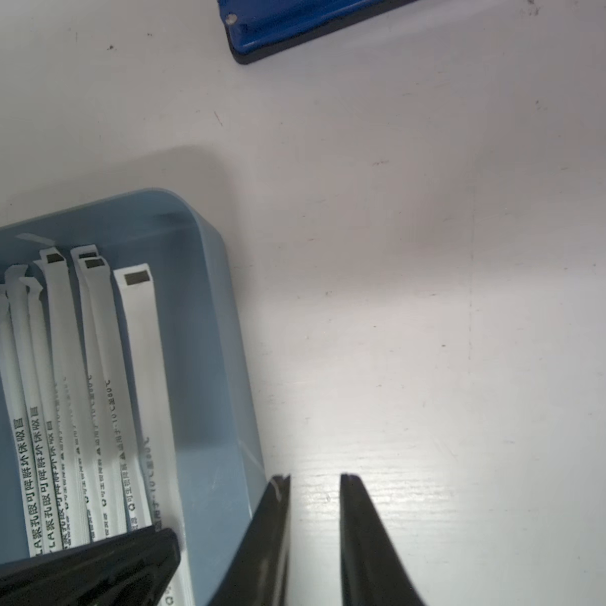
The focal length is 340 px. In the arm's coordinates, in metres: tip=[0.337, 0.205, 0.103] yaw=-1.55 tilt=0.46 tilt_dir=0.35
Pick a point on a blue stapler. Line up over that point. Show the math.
Blue stapler: pixel (293, 27)
Where the gripper would land: (333, 394)
Gap right in the image ~ -0.021 m
Gap up in the image ~ 0.180 m
Image right, in the arm's axes = (cos(yaw), sin(yaw)) = (cos(-1.55), sin(-1.55)) = (0.021, -1.000)
Image up, in the arm's axes = (-sin(yaw), cos(yaw)) = (1.000, 0.021)
Move = gap right * image right + gap up * image up = -0.021 * (0.021, -1.000) + 0.180 * (1.000, 0.021) = (0.180, 0.025) m
Target = tip + move = (0.337, 0.205) + (0.180, 0.025) = (0.517, 0.230) m
Length of the move = sqrt(0.180**2 + 0.025**2) = 0.182 m
Lined up before the move (within 0.02 m)? 0.182 >= 0.02, so no
